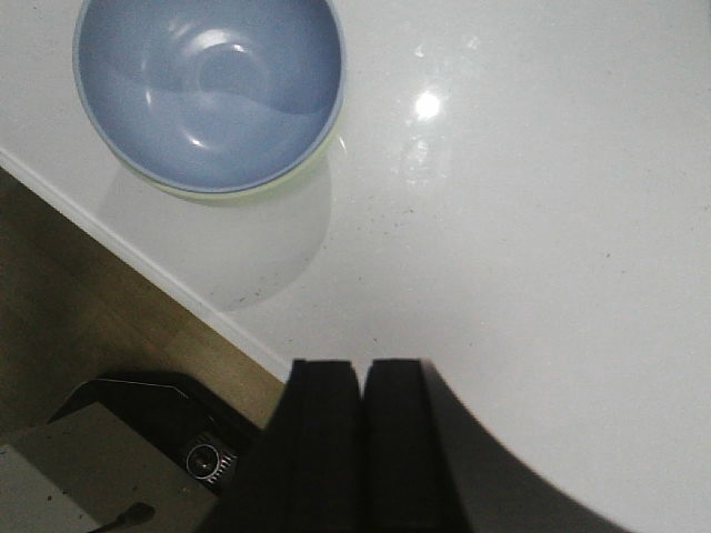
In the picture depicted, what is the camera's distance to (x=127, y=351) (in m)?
1.027

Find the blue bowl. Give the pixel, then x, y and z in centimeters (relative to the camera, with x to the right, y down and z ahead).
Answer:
(208, 90), at (-8.8, -10.0, 33.7)

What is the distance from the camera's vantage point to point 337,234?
1.078 feet

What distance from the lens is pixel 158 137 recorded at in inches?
12.34

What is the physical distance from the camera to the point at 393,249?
1.071ft

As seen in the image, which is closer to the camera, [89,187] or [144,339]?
[89,187]

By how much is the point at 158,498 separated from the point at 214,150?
0.595m

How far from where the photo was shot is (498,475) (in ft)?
0.263

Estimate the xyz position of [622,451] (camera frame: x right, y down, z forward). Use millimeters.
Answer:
(144, 105, 294)

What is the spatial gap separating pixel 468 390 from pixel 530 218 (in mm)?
111

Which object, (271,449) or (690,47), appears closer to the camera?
(271,449)

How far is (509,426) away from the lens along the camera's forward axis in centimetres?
29.7

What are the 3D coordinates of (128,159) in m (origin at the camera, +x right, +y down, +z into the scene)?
(-0.111, -0.047, 0.272)

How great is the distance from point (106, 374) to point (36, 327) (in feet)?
0.556

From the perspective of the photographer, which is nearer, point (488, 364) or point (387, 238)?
point (488, 364)

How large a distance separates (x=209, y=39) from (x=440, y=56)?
0.150m

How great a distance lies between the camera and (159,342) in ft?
3.386

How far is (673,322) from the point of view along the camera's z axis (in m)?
0.314
